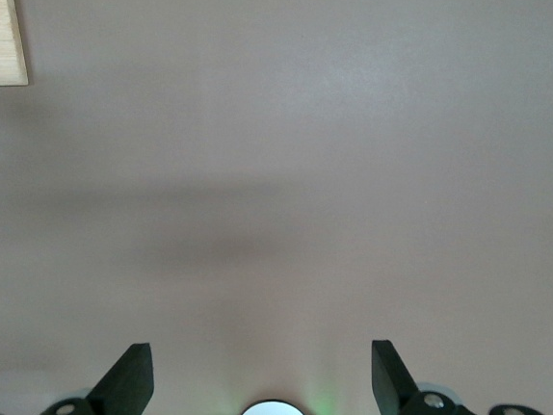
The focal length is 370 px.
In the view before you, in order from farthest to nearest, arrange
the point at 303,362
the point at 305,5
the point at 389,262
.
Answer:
the point at 303,362 → the point at 389,262 → the point at 305,5

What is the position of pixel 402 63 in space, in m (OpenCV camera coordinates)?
(0.195, -0.224, 0.571)

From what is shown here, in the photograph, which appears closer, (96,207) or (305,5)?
(305,5)

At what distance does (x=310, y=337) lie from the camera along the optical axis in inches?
26.95

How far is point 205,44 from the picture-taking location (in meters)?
0.581

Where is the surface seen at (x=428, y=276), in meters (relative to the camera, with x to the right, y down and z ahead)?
(0.268, 0.122, 0.646)

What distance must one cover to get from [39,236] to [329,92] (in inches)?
21.97

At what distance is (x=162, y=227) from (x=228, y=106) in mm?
237

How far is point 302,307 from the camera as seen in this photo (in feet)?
2.205

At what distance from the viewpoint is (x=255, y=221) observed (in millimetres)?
641

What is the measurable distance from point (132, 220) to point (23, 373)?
1.300ft

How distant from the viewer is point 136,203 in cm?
64.4

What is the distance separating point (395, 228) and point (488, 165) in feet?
0.599

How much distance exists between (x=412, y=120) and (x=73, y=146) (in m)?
0.557

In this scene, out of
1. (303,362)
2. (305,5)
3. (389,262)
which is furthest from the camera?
(303,362)

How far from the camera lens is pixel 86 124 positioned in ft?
2.027

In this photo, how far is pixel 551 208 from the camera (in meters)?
0.608

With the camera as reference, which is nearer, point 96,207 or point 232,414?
point 96,207

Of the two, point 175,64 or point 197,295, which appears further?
point 197,295

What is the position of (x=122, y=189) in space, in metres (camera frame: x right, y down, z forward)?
(-0.260, -0.031, 0.639)

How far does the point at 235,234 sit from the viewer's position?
0.647 meters

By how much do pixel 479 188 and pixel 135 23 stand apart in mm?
610

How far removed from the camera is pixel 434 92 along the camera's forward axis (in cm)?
57.9
